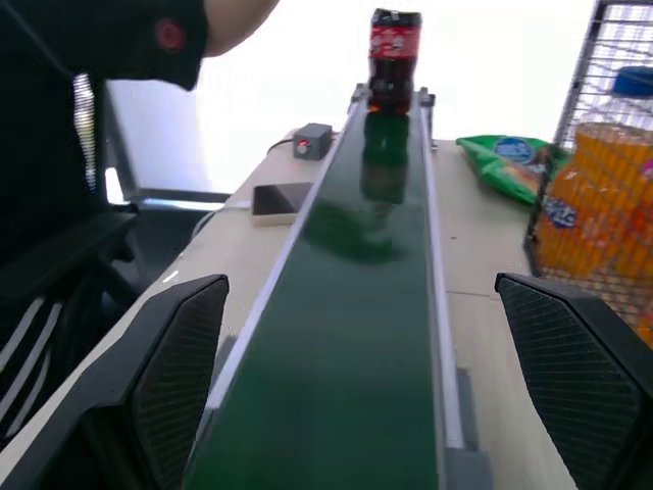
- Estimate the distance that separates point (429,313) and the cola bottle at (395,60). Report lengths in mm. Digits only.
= 374
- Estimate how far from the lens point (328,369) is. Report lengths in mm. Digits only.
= 168
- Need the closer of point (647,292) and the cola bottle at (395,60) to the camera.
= point (647,292)
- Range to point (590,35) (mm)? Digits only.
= 276
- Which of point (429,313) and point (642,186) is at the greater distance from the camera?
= point (642,186)
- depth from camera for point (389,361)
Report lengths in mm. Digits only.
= 172
